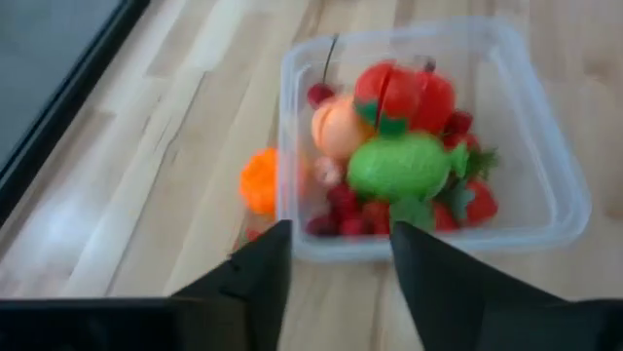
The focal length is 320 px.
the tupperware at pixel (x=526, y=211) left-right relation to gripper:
right
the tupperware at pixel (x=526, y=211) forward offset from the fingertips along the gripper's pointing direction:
11.6 cm
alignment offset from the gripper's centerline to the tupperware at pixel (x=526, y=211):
right 14.8 cm; down 4.7 cm
